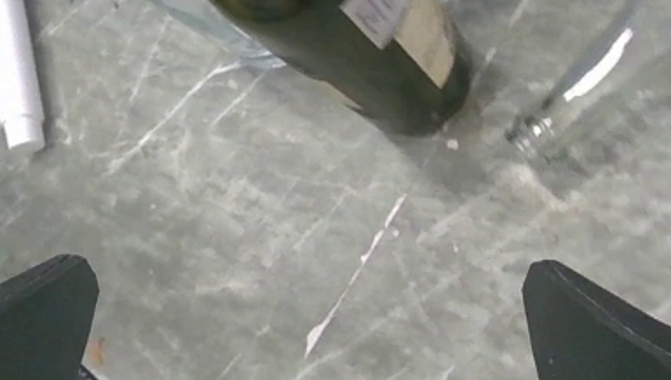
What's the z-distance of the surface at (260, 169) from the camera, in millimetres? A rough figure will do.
About 489 mm
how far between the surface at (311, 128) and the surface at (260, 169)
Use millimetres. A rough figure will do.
About 43 mm
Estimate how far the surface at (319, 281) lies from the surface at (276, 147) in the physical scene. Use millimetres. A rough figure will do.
About 92 mm
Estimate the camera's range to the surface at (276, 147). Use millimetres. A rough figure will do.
About 487 mm
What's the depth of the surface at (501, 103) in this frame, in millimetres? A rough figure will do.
About 435 mm
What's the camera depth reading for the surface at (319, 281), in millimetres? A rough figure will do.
About 460 mm
